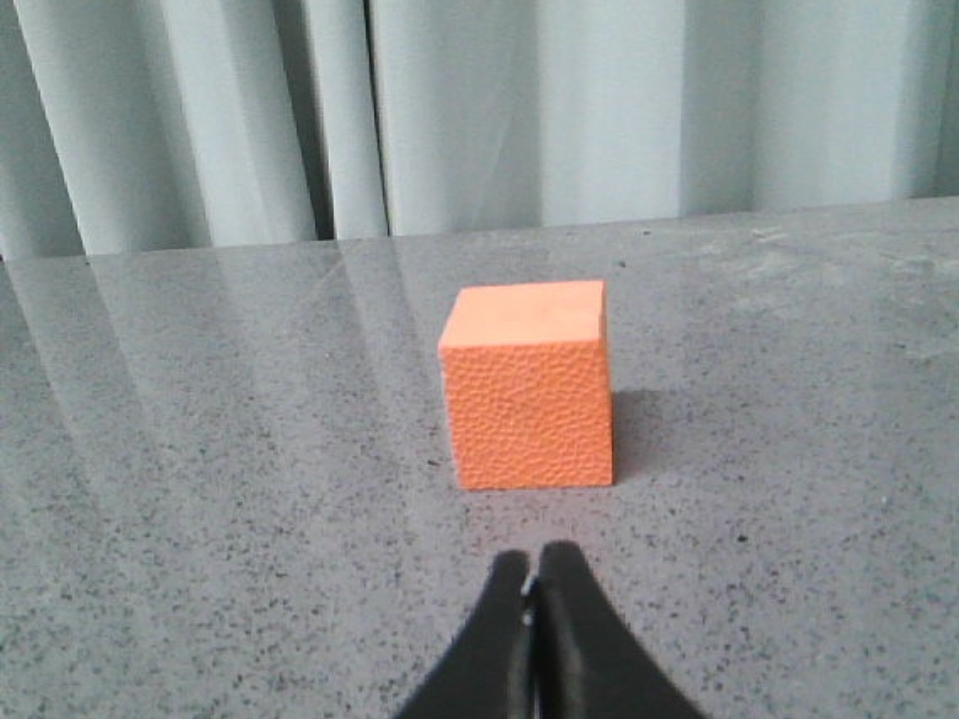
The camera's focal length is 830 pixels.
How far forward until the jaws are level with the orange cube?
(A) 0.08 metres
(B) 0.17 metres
B
